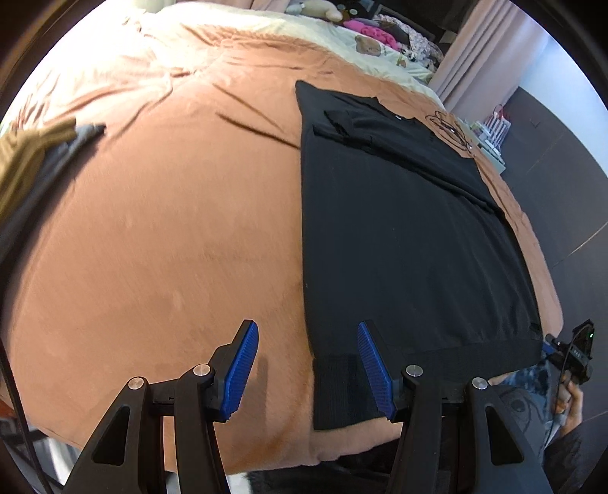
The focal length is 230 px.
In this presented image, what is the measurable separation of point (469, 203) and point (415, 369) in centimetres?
44.3

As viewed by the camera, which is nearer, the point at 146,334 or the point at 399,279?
the point at 146,334

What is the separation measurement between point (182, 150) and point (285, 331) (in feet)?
0.778

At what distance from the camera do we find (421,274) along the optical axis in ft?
0.724

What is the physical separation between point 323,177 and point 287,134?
0.116m

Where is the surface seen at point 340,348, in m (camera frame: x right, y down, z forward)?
(0.024, 0.059, 0.152)

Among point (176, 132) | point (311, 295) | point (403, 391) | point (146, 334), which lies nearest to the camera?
point (403, 391)

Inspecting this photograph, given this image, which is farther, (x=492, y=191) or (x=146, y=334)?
(x=492, y=191)

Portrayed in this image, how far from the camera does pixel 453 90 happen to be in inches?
42.45

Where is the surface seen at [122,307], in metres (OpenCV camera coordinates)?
(-0.124, 0.030, 0.121)

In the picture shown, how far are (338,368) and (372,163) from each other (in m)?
0.283

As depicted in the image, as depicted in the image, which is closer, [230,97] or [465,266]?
[465,266]

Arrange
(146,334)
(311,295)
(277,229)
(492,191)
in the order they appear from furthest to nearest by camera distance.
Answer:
(492,191), (277,229), (311,295), (146,334)

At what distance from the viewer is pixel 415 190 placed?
1.026ft

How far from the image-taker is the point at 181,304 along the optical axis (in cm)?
13.9

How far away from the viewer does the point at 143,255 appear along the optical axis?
0.147m

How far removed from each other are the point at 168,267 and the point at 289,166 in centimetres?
18.1

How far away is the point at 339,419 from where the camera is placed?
129 millimetres

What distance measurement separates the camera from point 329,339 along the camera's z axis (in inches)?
6.05

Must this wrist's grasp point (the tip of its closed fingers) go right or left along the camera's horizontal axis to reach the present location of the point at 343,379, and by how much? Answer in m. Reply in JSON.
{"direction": "right", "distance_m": 0.026}

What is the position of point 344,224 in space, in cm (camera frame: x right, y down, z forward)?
(3.7, -3.6, 21.7)

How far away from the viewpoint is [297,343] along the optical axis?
0.499 feet

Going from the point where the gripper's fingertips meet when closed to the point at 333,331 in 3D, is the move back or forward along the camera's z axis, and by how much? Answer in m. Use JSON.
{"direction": "forward", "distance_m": 0.027}

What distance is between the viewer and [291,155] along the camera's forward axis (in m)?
0.276

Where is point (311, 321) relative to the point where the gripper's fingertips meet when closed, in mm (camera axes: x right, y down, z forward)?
(5, 6, 27)

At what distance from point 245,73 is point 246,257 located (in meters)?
0.534

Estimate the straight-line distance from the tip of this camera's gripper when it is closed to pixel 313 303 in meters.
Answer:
0.035
